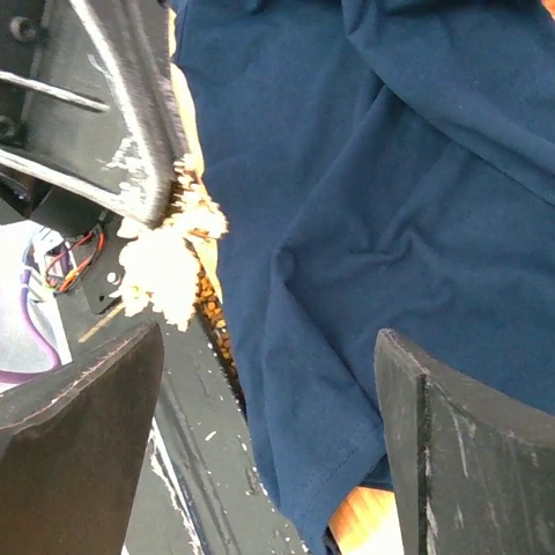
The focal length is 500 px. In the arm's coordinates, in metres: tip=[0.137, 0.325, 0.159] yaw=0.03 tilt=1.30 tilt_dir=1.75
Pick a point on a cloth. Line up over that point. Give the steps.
Cloth: pixel (466, 205)
Spot straight below the gripper: (266, 334)
Offset right in the picture ~ 0.047 m
Offset up in the picture ~ 0.101 m
Picture right, in the arm's axes = (cos(yaw), sin(yaw)) = (cos(0.03), sin(0.03)) = (1.000, 0.030)
Picture up, in the arm's axes = (-sin(yaw), cos(yaw)) = (-0.030, 1.000)
Move = offset right * picture right + offset up * picture up = 0.047 * (1.000, 0.030) + 0.101 * (-0.030, 1.000) = (0.044, 0.102) m
Target = tip + move = (0.137, 0.325) + (0.044, 0.102) = (0.181, 0.427) m
Length of the move = sqrt(0.044**2 + 0.102**2) = 0.111 m
Lined up to begin with (within 0.02 m)? 0.111 >= 0.02, so no
